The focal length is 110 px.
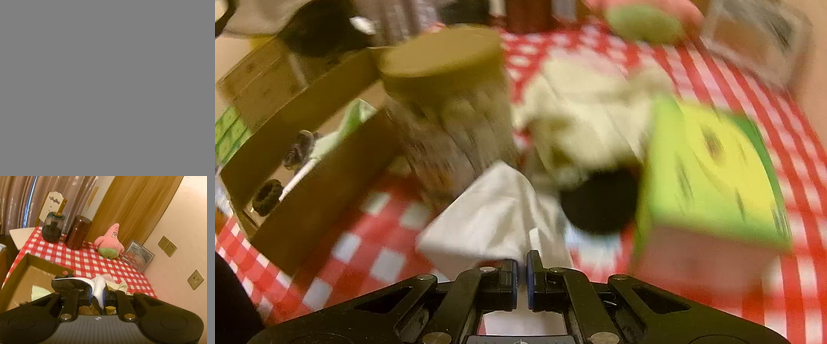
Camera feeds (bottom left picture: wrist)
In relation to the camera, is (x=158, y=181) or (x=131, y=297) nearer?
(x=131, y=297)

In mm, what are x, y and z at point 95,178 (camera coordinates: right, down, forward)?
(-97, -1089, 1143)

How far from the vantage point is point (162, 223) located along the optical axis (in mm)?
770

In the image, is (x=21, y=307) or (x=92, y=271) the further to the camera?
(x=92, y=271)

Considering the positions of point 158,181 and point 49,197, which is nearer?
point 158,181

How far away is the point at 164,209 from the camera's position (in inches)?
29.17

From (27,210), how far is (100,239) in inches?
52.23

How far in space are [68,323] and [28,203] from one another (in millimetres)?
1716

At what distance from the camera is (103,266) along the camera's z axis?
2.156 feet

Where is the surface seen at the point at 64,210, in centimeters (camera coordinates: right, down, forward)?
(-53.8, -68.8, 133.8)

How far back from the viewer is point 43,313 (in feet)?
0.185

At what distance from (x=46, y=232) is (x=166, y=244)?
0.805 m

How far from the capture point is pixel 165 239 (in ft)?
2.370

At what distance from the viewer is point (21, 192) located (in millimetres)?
958

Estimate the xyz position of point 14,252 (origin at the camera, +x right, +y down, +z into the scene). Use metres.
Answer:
(-1.266, -0.111, 1.157)

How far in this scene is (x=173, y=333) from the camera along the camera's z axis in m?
0.037

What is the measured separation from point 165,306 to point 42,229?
0.651 metres

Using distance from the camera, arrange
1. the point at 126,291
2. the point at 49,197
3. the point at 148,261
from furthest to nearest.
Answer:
the point at 49,197 → the point at 148,261 → the point at 126,291

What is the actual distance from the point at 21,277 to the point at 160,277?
2.652 feet

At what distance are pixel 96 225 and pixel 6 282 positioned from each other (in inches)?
25.61

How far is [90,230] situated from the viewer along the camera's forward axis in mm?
751

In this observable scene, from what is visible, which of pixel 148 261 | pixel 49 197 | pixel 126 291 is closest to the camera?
pixel 126 291

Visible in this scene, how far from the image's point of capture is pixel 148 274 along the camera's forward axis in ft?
2.641
